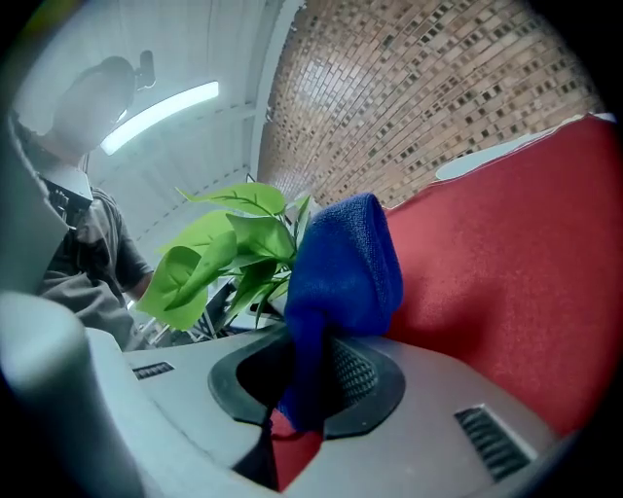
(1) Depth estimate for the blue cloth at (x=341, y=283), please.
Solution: 0.3 ft
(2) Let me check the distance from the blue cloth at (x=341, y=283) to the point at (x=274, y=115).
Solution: 8.4 ft
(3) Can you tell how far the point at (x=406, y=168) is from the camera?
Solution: 3.6 ft
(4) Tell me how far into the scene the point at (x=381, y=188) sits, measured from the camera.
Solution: 4.6 ft
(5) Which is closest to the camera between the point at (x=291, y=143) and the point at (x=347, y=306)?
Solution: The point at (x=347, y=306)
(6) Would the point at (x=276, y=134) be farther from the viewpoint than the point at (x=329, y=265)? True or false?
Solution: True
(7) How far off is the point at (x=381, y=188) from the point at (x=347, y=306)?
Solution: 5.3 ft
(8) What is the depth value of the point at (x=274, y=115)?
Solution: 5.5 ft
